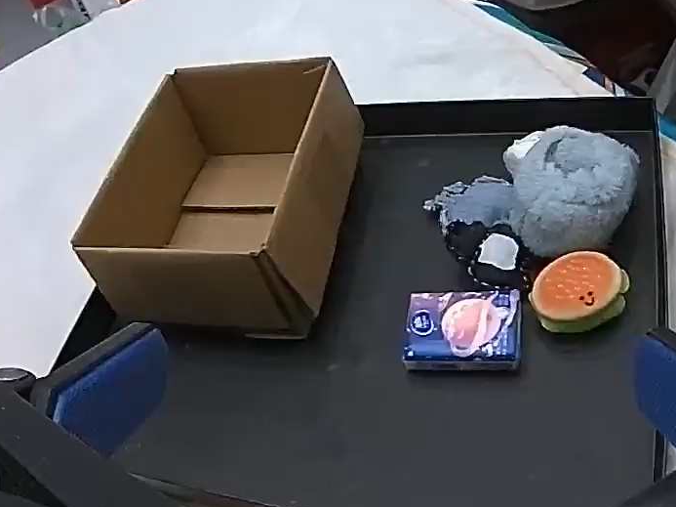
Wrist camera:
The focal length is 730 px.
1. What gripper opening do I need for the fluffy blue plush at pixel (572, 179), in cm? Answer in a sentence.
The fluffy blue plush at pixel (572, 179) measures 7.9 cm across.
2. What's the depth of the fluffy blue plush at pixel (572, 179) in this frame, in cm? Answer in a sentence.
From where the picture was taken, the fluffy blue plush at pixel (572, 179) is about 45.4 cm away.
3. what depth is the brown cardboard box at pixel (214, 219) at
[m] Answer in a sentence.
From where the picture was taken, the brown cardboard box at pixel (214, 219) is about 0.582 m away.
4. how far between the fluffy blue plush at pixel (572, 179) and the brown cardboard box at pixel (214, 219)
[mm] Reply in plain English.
Straight-line distance, the fluffy blue plush at pixel (572, 179) to the brown cardboard box at pixel (214, 219): 294 mm.
